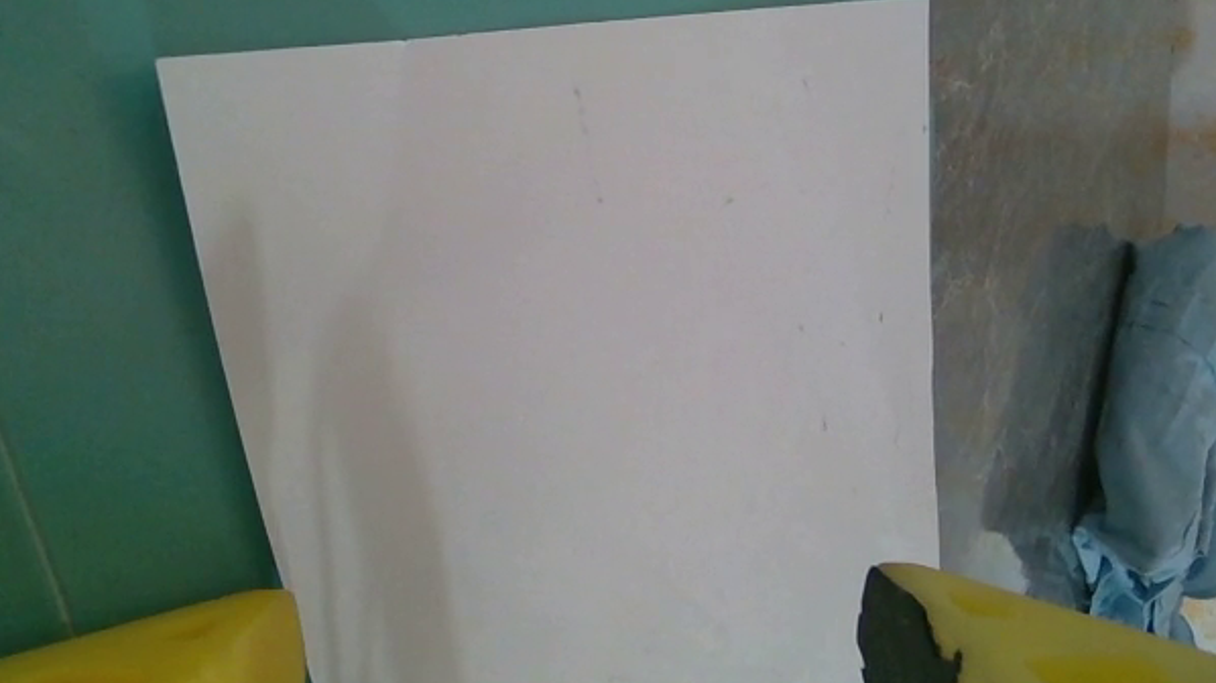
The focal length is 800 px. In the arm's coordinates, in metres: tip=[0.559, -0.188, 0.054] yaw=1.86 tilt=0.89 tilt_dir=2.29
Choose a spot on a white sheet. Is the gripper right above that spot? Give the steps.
White sheet: pixel (578, 348)
Where the gripper would land: (423, 538)
Gap right in the picture ≈ 0.032 m
Gap up in the picture ≈ 0.023 m
Picture right, in the arm's axes = (cos(yaw), sin(yaw)) = (cos(1.86), sin(1.86)) = (-0.285, 0.958)
Picture up, in the arm's axes = (-sin(yaw), cos(yaw)) = (-0.958, -0.285)
Move = gap right * picture right + gap up * picture up = 0.032 * (-0.285, 0.958) + 0.023 * (-0.958, -0.285) = (-0.031, 0.024) m
New position = tip + move = (0.559, -0.188) + (-0.031, 0.024) = (0.528, -0.164) m
Length of the move = sqrt((-0.031)^2 + 0.024^2) = 0.039 m
Lined up (within 0.02 m)? 0.039 >= 0.02, so no
